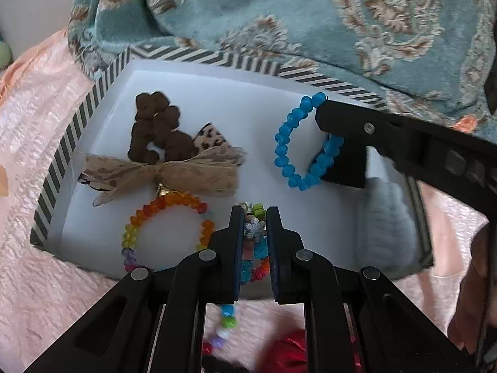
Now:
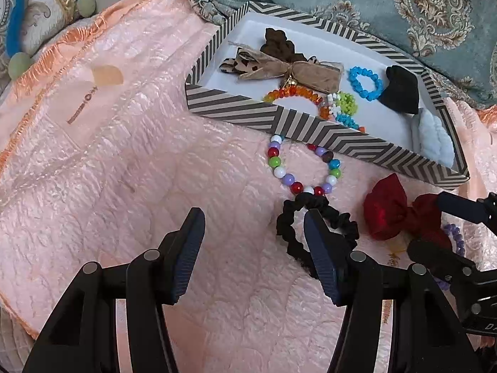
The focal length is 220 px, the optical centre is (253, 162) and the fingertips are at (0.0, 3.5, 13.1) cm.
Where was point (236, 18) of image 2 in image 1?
[108, 78]
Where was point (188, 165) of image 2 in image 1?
[70, 320]
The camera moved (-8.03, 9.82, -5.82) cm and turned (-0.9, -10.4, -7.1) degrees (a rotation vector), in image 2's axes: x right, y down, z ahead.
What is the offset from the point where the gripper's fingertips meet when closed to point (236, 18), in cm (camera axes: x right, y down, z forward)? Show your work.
In image 1: (108, 78)
Lens distortion: too large to triangulate
Estimated depth: about 25.5 cm
Right of the camera: about -2.4 cm
Down from the camera: about -19.8 cm
From the fingertips = (right, down, depth) - fingertips = (-2.4, -19.8, 25.5) - (0.0, 3.5, 13.1) = (-2.4, -23.3, 12.4) cm
Between the fingers? no
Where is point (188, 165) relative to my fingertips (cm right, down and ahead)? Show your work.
In image 1: (70, 320)
Lens distortion: too large to triangulate
Estimated depth: about 17.1 cm
Right of the camera: about -5.2 cm
Down from the camera: about 0.3 cm
From the fingertips = (right, down, depth) - fingertips = (-5.2, 0.3, 17.1) - (0.0, 3.5, 13.1) = (-5.2, -3.2, 4.0) cm
Between the fingers? no
